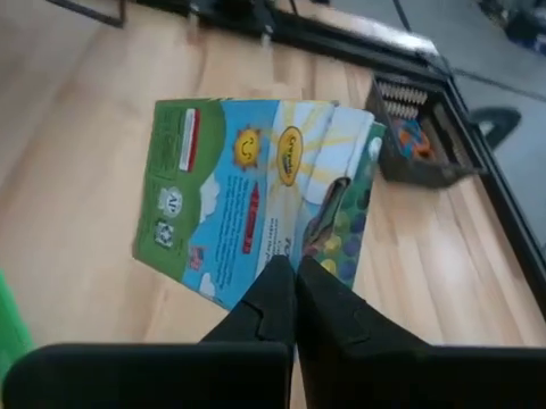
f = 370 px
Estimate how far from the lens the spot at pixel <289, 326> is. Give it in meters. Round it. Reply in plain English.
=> It's roughly 0.07 meters from the lens.
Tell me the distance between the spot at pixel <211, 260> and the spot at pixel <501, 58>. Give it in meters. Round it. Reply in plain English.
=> I get 4.01 meters.
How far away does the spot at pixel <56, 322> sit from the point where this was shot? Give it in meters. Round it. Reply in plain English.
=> I'd estimate 0.25 meters.
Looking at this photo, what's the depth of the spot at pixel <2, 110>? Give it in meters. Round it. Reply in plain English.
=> Around 0.34 meters.
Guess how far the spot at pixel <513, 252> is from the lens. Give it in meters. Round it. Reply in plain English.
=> Depth: 0.43 meters.
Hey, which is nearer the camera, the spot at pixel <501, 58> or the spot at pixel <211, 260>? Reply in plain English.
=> I'd say the spot at pixel <211, 260>.
